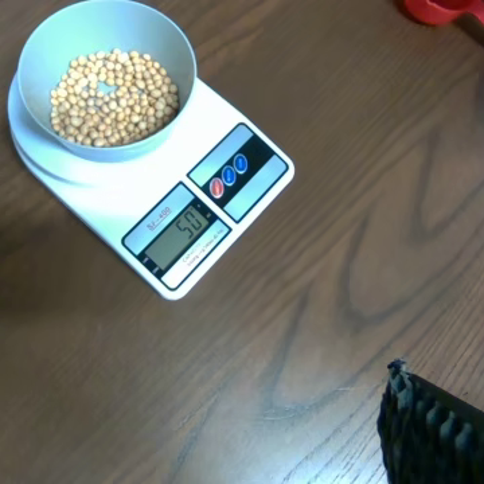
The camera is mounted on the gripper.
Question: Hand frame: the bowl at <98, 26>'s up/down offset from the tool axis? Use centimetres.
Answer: 7.4cm up

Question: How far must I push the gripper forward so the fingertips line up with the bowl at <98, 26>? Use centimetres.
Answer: 29.3cm

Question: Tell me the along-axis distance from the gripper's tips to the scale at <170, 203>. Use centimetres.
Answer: 24.6cm

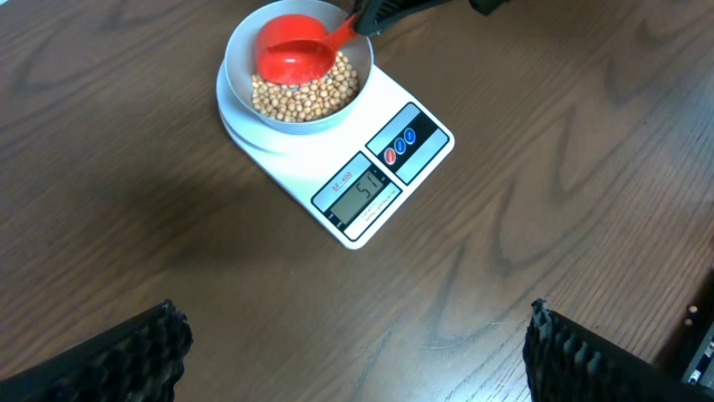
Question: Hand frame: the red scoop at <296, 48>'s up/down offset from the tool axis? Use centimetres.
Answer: 5.5cm up

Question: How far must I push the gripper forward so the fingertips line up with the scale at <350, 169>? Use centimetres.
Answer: 24.5cm

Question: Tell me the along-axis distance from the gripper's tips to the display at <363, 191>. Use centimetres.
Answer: 23.4cm

